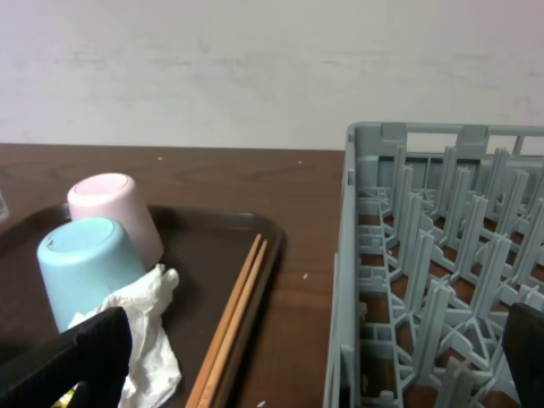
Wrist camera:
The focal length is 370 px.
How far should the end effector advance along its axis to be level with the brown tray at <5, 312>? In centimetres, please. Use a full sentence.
Ignoring sideways offset, the brown tray at <5, 312> is ahead of the fingertips along the tool axis by 16.9 cm.
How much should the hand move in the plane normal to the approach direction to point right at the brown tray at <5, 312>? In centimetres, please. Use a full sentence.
To center the brown tray at <5, 312> on the tool axis, the gripper moves 26.7 cm left and 14.2 cm down.
